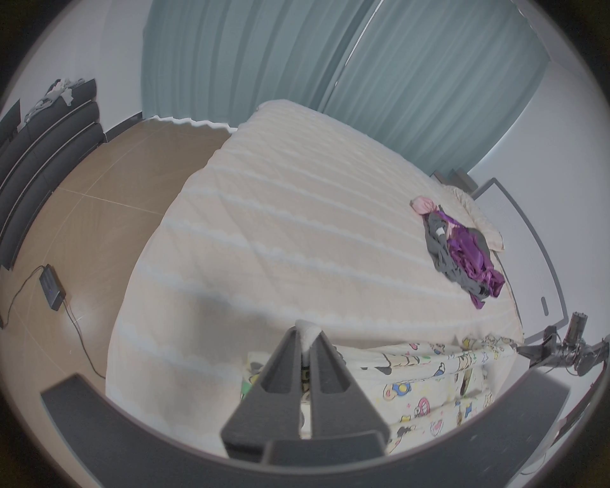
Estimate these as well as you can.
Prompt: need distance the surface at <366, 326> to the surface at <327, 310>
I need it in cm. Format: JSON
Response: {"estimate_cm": 6.3}

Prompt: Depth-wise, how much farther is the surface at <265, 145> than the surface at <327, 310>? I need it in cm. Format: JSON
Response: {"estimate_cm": 17.8}

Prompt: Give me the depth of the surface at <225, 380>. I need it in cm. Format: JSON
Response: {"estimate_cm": 12.2}

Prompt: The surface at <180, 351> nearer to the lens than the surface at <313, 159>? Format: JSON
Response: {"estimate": true}

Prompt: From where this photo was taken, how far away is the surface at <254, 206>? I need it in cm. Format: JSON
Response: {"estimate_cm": 25.4}

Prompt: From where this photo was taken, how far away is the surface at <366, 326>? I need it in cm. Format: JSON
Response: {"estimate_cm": 20.7}

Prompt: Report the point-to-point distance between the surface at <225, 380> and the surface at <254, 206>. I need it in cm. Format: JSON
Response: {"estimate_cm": 23.3}

